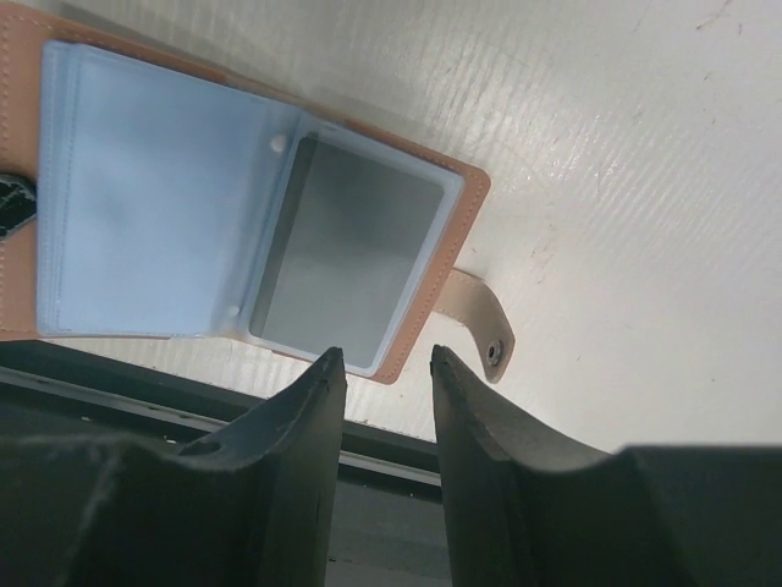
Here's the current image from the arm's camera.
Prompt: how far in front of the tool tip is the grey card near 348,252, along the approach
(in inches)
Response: 2.1 inches.

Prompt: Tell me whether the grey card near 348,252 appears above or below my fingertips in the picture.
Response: Above.

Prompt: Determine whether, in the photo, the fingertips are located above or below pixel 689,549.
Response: Above.

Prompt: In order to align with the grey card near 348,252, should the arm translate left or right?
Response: Left.

